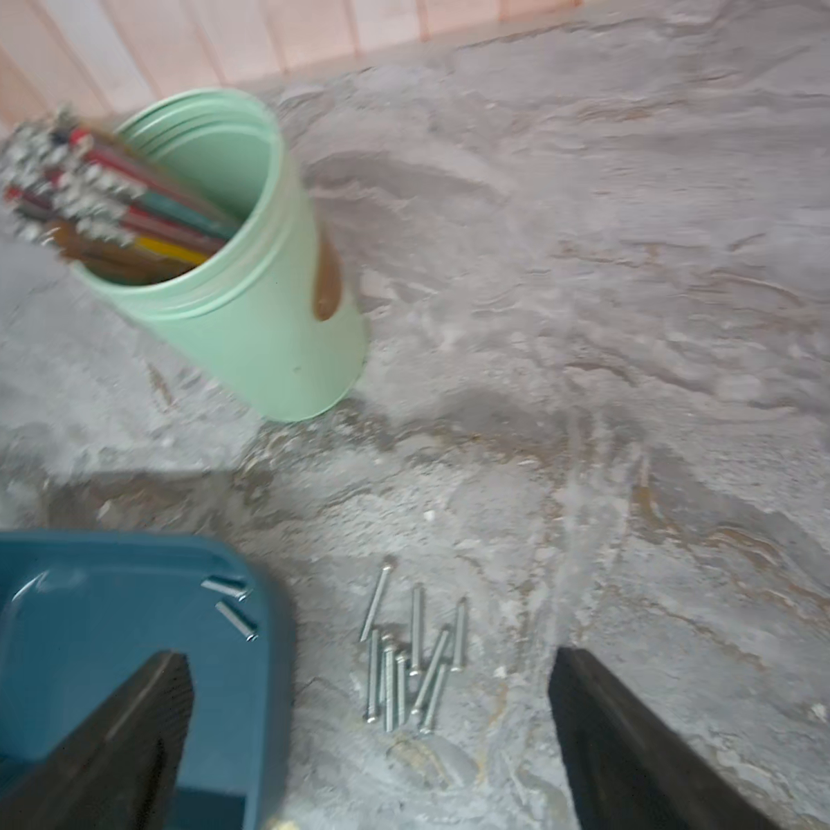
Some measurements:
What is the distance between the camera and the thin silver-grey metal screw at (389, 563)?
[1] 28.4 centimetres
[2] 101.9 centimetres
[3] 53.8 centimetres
1
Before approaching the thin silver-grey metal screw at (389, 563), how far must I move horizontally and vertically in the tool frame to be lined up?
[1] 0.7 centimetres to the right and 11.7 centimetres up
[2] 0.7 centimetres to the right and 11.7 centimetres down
2
